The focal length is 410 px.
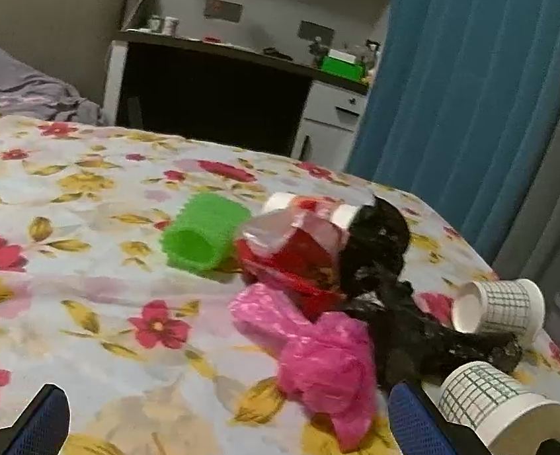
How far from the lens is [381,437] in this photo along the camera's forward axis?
21.3 cm

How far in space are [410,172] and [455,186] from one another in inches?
9.08

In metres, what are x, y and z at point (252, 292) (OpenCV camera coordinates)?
(-0.018, 0.043, 0.266)

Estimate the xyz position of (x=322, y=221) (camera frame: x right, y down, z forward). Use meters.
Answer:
(0.030, -0.004, 0.280)

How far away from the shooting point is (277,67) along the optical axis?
1.38m

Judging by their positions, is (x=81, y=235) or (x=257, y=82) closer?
(x=81, y=235)

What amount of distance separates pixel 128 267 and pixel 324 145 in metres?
1.30

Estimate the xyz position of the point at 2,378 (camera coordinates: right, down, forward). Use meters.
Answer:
(-0.146, 0.077, 0.165)

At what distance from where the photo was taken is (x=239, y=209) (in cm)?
39.0

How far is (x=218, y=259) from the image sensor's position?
306 millimetres

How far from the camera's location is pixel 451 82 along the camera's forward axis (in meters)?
0.95

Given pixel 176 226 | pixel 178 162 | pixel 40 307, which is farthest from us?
pixel 178 162

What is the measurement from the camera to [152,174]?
47.6 cm

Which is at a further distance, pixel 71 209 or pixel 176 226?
pixel 71 209

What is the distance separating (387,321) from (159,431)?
147 mm

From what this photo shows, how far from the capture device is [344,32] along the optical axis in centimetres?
187.7

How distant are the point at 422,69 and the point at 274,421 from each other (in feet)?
3.79

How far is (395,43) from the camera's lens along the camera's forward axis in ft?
4.17

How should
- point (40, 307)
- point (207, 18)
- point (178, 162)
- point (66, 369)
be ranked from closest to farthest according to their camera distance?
point (66, 369) < point (40, 307) < point (178, 162) < point (207, 18)

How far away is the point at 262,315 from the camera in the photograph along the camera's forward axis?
253 millimetres

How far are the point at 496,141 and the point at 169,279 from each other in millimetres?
767

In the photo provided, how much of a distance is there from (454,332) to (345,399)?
12.5 cm

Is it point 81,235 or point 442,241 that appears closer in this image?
point 81,235
